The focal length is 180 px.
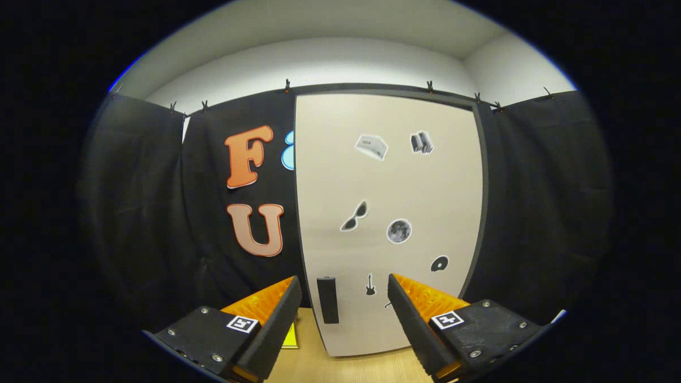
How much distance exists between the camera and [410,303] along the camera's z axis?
3.50 inches

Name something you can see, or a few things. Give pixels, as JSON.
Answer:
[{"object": "tall cream shoe cabinet door", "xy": [389, 217]}, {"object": "light wooden floor", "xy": [339, 369]}]

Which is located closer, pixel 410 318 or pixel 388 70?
pixel 410 318

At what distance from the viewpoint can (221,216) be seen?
66.6 centimetres

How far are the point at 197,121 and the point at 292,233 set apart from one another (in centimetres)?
80.6

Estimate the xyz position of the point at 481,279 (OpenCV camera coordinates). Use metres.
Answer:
(0.970, 0.672, 0.841)

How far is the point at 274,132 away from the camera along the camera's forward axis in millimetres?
653

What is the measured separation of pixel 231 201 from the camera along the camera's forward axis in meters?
0.662

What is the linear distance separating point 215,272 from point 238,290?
15.2cm

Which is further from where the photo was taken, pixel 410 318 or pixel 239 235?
pixel 239 235

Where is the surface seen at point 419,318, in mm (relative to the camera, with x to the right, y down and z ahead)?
(42, 78, 70)

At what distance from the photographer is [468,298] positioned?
2.793 feet

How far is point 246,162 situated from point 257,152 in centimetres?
6.3

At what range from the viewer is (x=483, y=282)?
2.752ft

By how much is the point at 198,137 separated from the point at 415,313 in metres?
1.005

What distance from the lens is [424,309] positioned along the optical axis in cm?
7.9

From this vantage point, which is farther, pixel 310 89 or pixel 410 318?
pixel 310 89

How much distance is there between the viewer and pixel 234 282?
26.62 inches
